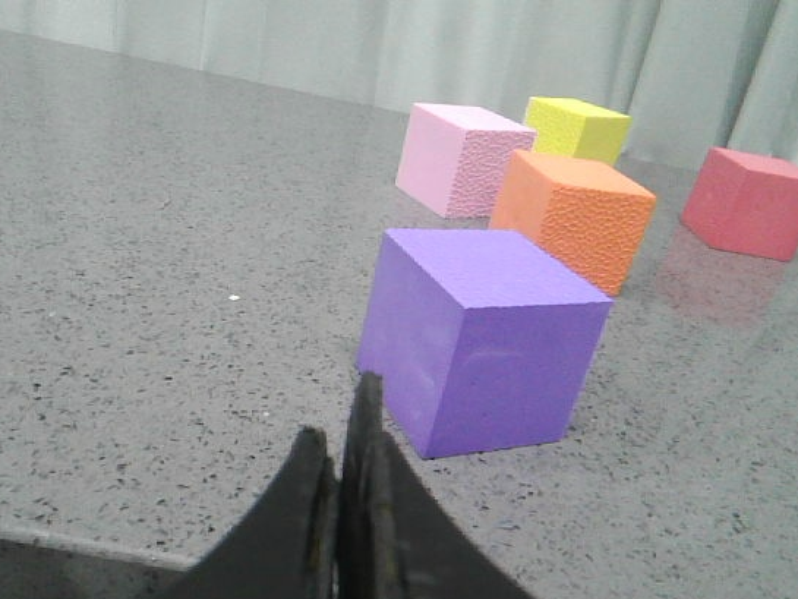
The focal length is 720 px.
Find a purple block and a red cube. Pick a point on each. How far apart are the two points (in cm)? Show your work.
Purple block: pixel (483, 330), depth ~ 22.4 cm
Red cube: pixel (753, 204), depth ~ 50.4 cm
Difference across the image ~ 25.2 cm
Depth difference = 50.4 - 22.4 = 28.0 cm
Distance = sqrt(difference across the image**2 + depth difference**2) = sqrt(25.2**2 + 28.0**2) = 37.7 cm
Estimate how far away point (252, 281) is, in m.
0.340
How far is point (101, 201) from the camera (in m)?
0.393
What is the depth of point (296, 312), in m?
0.320
